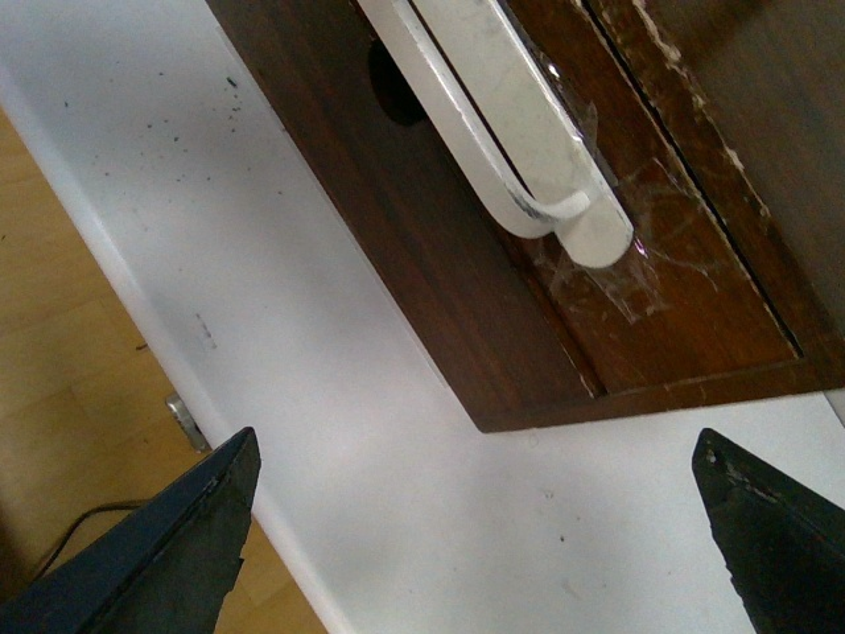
[request] Measure how far the handle near (503, 118) sits above or below the gripper's centerline in the wrist view. Measure in centimeters. Positive means down.
[reply] -3.9
[request] Is the handle near (503, 118) leftward or rightward of the gripper?
[reply] right
[request] How far does the TCP still need to travel forward to reach the level of the handle near (503, 118)? Measure in centimeters.
[reply] 12.6
